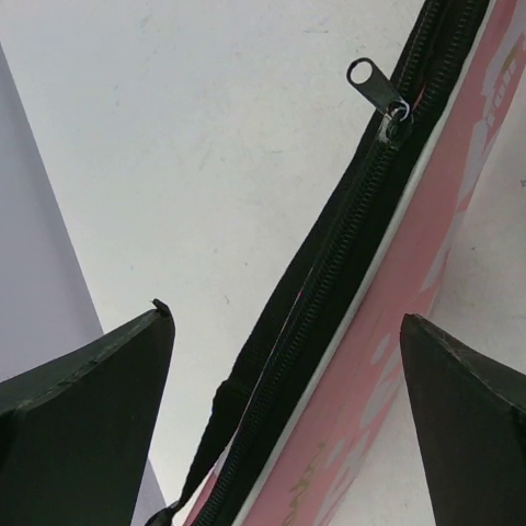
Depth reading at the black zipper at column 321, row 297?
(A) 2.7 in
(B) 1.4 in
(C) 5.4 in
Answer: C
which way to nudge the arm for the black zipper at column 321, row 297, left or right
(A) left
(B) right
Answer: B
